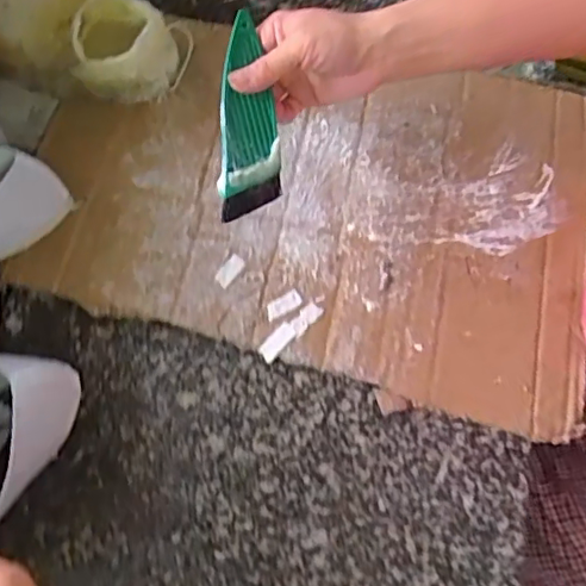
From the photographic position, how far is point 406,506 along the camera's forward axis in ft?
1.53

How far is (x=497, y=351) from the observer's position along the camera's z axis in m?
0.48

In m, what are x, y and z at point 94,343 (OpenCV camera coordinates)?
(-0.146, 0.035, 0.490)

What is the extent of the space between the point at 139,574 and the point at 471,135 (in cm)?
39.5

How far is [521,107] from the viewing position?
0.54 m

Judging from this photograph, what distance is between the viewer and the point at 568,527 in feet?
1.87

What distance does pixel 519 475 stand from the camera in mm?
472

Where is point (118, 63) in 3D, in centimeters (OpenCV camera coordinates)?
(-13.6, -17.8, 48.5)

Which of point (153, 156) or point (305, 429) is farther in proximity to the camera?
point (153, 156)

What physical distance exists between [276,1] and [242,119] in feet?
0.73

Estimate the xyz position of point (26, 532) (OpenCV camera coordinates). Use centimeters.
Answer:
(-17.4, 15.3, 45.1)

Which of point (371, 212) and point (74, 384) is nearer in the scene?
point (74, 384)

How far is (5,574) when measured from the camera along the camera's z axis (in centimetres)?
31.6

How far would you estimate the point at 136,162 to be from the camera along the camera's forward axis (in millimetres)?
523

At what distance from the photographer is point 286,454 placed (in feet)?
1.55

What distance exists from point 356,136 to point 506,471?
0.858ft

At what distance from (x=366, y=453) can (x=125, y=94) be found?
325 millimetres

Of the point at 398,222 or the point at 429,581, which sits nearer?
the point at 429,581

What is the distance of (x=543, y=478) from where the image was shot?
0.58 meters

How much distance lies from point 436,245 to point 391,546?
203mm
